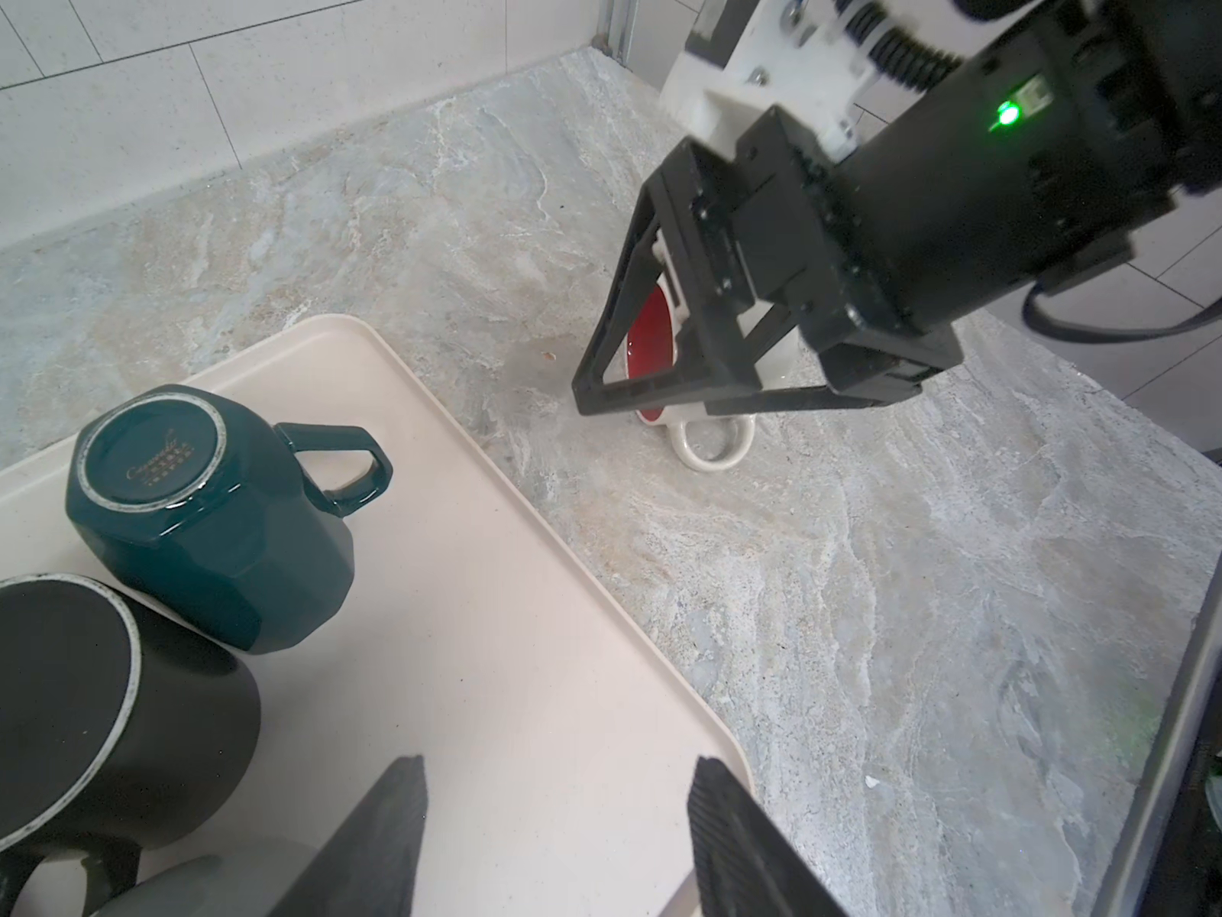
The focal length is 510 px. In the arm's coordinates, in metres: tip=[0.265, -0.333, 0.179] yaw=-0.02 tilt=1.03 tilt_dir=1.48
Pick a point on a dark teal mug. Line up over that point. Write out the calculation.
Dark teal mug: at (195, 504)
Spot straight below the gripper: (524, 800)
Error right in the picture: about -0.117 m
Error up in the picture: about 0.078 m
Picture right, in the arm's axes = (cos(yaw), sin(yaw)) = (cos(-0.02), sin(-0.02)) = (1.000, -0.020)
Picture up, in the arm's axes = (-sin(yaw), cos(yaw)) = (0.020, 1.000)
Move = error right * picture right + error up * picture up = -0.117 * (1.000, -0.020) + 0.078 * (0.020, 1.000) = (-0.115, 0.080) m
New position = tip + move = (0.265, -0.333) + (-0.115, 0.080) = (0.150, -0.253) m
Distance to move = sqrt((-0.115)^2 + 0.080^2) = 0.140 m
Lined up before the move (within 0.02 m)? 0.140 >= 0.02, so no
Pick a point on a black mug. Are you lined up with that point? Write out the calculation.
Black mug: at (53, 724)
Spot straight below the gripper: (524, 800)
Error right in the picture: about -0.144 m
Error up in the picture: about 0.017 m
Picture right, in the arm's axes = (cos(yaw), sin(yaw)) = (cos(-0.02), sin(-0.02)) = (1.000, -0.020)
Picture up, in the arm's axes = (-sin(yaw), cos(yaw)) = (0.020, 1.000)
Move = error right * picture right + error up * picture up = -0.144 * (1.000, -0.020) + 0.017 * (0.020, 1.000) = (-0.144, 0.020) m
New position = tip + move = (0.265, -0.333) + (-0.144, 0.020) = (0.121, -0.313) m
Distance to move = sqrt((-0.144)^2 + 0.020^2) = 0.145 m
Lined up (within 0.02 m)? 0.145 >= 0.02, so no
